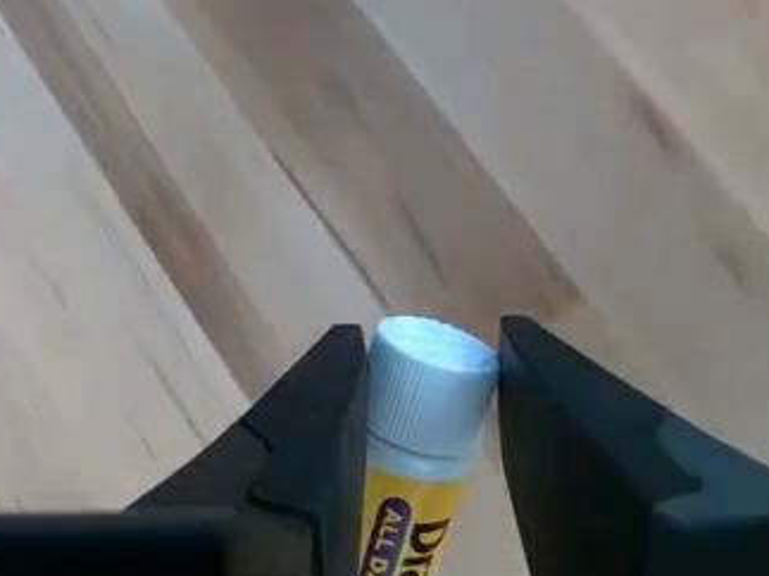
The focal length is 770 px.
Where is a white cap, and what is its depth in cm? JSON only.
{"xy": [434, 365], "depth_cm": 9.9}
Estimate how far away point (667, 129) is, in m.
0.20
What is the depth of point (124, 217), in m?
0.22
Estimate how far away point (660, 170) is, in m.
0.19
